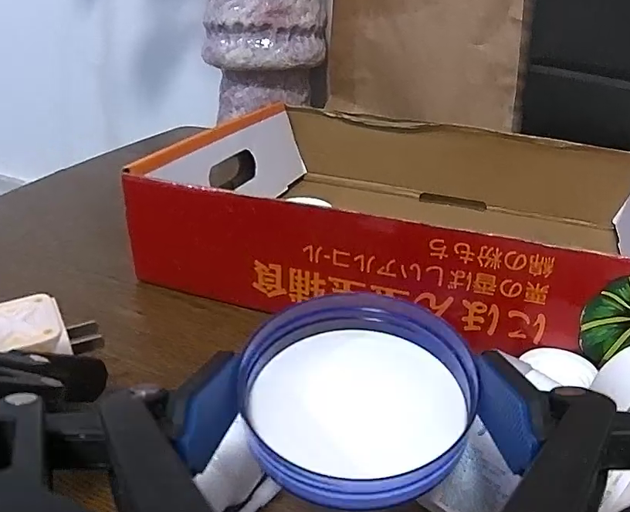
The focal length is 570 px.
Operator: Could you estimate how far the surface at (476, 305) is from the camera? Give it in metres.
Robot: Around 0.273 m.
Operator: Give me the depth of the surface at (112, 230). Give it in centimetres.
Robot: Around 43.0 cm.
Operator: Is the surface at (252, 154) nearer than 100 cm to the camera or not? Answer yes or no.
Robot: Yes.
